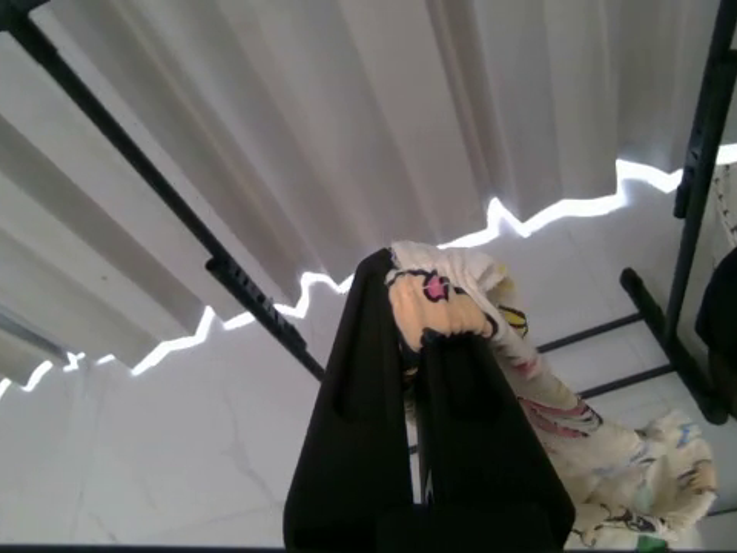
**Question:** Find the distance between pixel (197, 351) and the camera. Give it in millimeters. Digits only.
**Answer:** 1506

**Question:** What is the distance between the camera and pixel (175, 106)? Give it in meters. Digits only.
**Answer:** 1.006

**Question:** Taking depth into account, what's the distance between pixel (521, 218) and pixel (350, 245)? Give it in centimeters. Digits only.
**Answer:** 47.4

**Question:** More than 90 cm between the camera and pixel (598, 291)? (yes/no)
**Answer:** Yes

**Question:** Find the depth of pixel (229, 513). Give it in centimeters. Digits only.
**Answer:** 121.0

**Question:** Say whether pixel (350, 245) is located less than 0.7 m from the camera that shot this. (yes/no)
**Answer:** No

